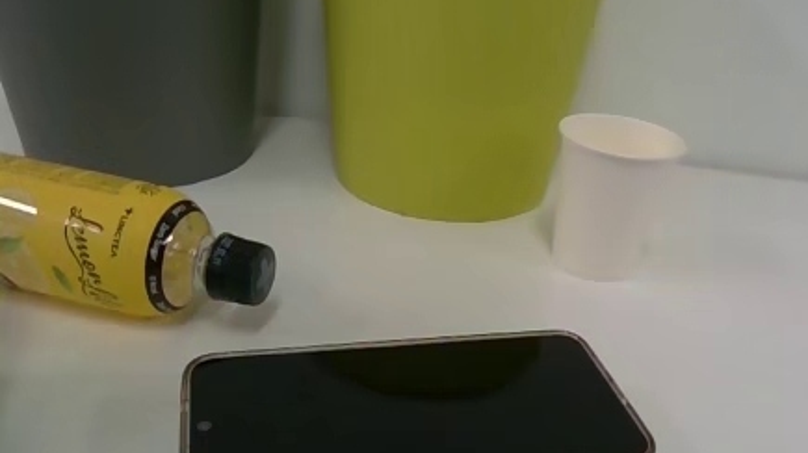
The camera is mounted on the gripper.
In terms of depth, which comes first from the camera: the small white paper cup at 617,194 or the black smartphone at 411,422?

The black smartphone

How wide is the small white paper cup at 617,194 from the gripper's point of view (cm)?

Around 6.2cm

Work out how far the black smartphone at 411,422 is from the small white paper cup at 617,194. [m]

Around 0.207m

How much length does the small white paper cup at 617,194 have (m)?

Around 0.099m

